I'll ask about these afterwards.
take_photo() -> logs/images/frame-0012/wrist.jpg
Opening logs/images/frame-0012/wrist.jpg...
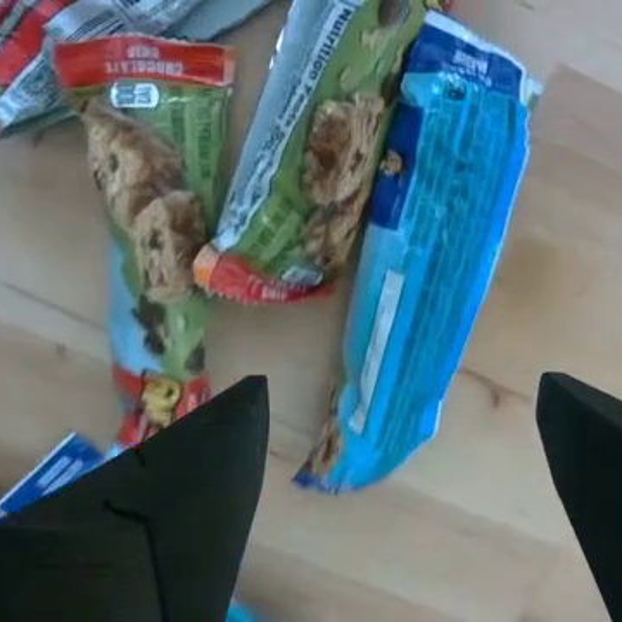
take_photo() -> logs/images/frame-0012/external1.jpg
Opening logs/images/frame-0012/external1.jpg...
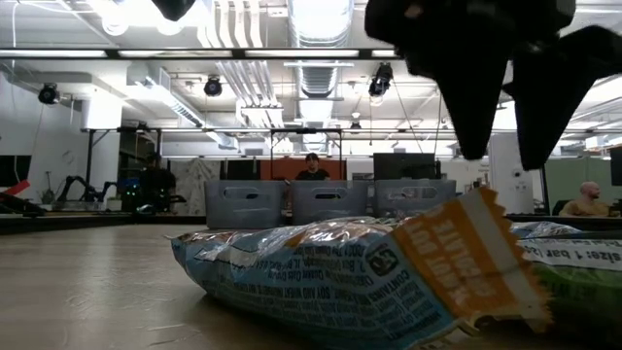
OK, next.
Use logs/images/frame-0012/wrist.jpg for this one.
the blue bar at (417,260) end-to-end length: 12.1 centimetres
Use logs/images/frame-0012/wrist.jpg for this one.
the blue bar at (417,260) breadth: 3.4 centimetres
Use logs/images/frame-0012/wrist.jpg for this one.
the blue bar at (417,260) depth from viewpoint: 13.9 centimetres
